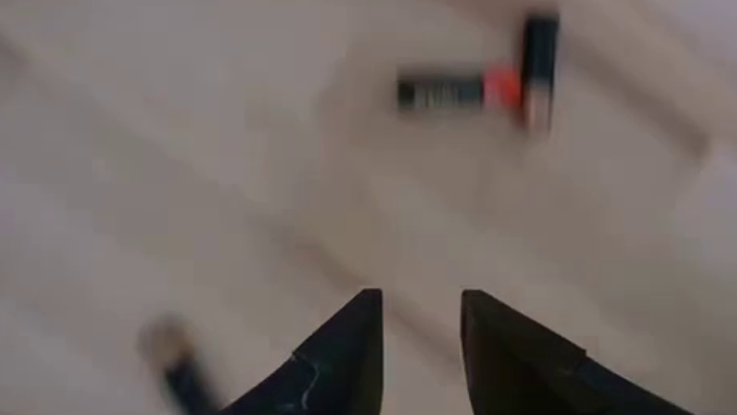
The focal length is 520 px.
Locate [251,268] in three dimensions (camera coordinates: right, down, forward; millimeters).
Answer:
(-50, 26, 217)

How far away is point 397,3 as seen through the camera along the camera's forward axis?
0.212 m

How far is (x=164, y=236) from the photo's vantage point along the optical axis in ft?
0.709

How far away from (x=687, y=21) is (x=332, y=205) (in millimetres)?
167

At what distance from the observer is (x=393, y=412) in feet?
0.722

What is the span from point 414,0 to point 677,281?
164mm

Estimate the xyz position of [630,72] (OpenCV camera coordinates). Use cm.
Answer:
(10.9, -5.7, 21.4)

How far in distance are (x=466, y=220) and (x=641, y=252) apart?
77 mm

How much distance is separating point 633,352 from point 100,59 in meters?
0.257

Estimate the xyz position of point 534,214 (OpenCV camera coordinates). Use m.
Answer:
(0.070, 0.003, 0.216)

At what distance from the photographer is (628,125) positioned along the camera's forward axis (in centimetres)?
21.5

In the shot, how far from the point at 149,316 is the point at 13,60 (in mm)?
119

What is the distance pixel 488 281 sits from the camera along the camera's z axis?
0.218 meters

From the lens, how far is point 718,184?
216 millimetres

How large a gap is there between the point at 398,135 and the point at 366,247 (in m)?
0.049

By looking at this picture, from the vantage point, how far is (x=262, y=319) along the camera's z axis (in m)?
0.218

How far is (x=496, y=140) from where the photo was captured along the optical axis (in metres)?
0.215

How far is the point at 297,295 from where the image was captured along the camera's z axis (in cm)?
21.8
